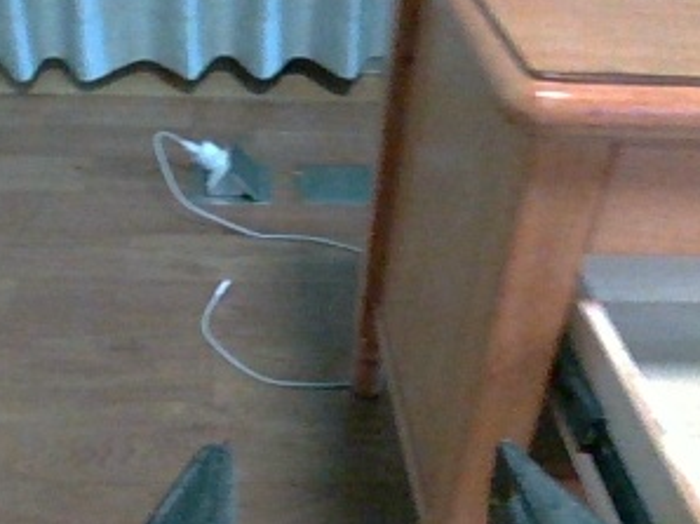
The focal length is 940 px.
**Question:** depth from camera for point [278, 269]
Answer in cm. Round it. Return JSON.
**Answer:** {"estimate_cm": 119}

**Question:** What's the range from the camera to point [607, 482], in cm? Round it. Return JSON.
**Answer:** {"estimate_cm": 44}

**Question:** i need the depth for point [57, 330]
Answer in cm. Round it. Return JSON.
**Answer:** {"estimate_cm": 105}

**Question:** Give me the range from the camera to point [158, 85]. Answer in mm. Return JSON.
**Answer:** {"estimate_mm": 1666}

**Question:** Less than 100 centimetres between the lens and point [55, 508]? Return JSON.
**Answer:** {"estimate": true}

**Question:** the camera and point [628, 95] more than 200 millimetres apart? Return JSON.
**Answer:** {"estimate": true}

